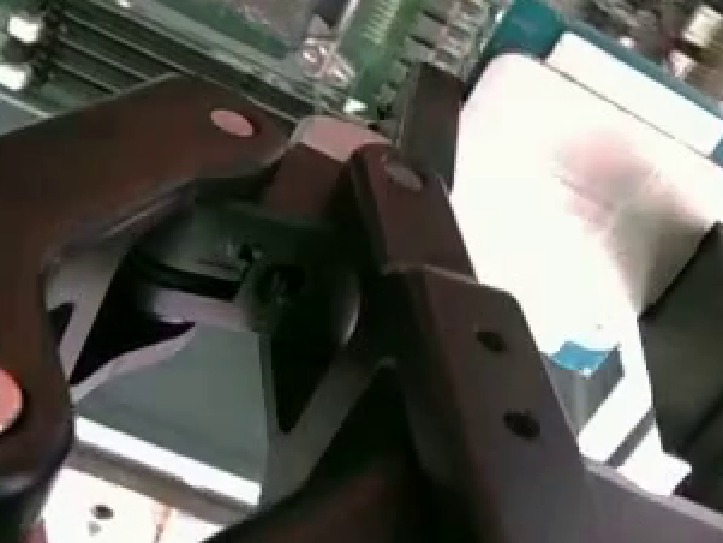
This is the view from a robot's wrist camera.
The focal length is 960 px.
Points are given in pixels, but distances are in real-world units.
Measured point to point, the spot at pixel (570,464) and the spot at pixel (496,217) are seven centimetres apart.
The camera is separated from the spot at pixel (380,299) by nine centimetres.
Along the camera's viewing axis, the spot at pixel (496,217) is fifteen centimetres out.
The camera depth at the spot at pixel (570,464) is eight centimetres.
